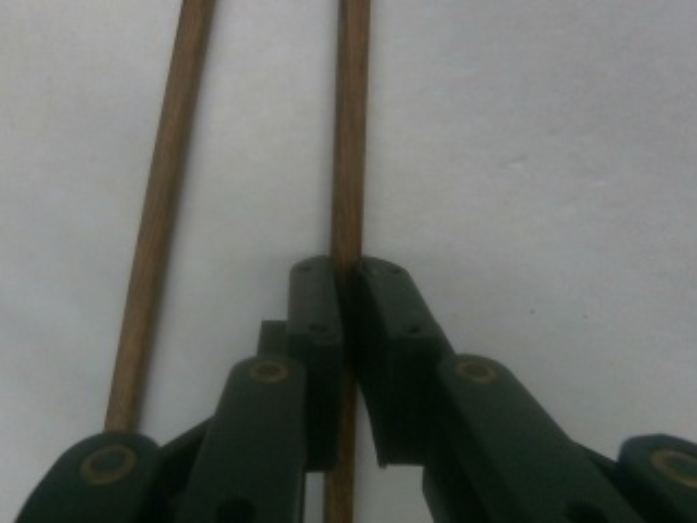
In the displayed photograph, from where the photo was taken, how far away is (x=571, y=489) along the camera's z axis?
0.051 meters

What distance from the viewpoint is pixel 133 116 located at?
10.0cm

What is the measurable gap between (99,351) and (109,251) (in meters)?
0.026

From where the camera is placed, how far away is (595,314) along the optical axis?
112 mm

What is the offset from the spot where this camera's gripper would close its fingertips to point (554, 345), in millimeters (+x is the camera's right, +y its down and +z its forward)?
(49, 11, 1)

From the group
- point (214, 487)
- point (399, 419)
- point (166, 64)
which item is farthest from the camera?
point (166, 64)

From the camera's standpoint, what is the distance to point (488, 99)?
102 mm

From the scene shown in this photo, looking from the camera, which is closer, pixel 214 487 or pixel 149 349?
pixel 214 487

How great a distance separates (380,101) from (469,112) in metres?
0.019

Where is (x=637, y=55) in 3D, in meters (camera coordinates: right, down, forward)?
(0.058, -0.042, 0.102)

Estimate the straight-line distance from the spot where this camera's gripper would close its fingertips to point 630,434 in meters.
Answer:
0.076

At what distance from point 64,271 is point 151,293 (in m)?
0.022

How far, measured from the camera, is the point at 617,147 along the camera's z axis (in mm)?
105

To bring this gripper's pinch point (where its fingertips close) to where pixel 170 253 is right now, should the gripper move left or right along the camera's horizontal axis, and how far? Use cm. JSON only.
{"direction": "left", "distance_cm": 3.9}

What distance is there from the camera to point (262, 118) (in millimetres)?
101

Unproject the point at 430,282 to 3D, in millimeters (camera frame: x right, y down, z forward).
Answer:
(18, 5, 109)

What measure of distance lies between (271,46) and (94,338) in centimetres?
7.9

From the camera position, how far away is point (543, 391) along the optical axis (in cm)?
11.5

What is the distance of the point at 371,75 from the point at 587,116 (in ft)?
0.150

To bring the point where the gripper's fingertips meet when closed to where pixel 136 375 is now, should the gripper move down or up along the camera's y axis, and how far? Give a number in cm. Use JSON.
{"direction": "down", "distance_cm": 1.9}

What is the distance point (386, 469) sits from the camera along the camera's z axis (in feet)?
0.349

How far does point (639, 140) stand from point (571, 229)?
2.2 centimetres

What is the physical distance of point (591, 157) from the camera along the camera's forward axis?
10.5 centimetres

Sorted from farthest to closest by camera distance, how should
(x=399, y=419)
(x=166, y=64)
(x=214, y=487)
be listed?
1. (x=166, y=64)
2. (x=399, y=419)
3. (x=214, y=487)

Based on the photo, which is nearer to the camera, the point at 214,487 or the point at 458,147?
the point at 214,487

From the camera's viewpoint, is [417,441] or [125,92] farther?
[125,92]

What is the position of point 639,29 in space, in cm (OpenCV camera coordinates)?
(5.8, -4.7, 10.1)
